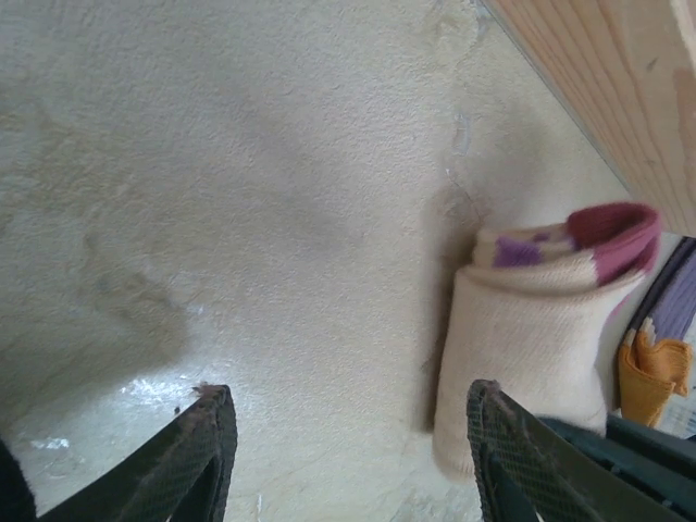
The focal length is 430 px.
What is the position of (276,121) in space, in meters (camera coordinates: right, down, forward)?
(-0.017, -0.034, 0.106)

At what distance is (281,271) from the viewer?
0.12 metres

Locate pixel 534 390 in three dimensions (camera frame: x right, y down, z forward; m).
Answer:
(0.065, 0.045, 0.143)

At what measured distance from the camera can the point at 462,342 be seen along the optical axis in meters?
0.15

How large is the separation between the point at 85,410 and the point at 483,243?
0.13 m

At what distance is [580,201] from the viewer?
20.8cm

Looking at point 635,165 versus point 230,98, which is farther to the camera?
point 635,165

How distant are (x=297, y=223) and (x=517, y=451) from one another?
0.08 metres

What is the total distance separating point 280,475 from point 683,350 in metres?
0.28

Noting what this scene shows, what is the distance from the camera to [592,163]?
20.6cm

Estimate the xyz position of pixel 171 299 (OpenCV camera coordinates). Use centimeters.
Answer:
(-4.2, 1.0, 10.2)

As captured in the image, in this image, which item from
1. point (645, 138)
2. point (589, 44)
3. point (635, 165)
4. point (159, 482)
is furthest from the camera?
point (635, 165)

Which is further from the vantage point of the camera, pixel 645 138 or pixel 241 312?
pixel 645 138

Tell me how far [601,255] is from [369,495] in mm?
124

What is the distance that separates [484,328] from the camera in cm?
14.5

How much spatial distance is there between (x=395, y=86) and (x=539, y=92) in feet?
0.25

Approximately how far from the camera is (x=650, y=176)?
8.20 inches

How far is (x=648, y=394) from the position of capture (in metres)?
0.28

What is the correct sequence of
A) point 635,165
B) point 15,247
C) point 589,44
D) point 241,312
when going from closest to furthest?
point 15,247, point 241,312, point 589,44, point 635,165

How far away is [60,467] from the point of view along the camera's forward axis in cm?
9.7

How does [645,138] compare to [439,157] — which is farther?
[645,138]

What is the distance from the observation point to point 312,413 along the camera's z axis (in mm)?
139

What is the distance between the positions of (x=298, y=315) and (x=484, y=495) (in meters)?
0.07
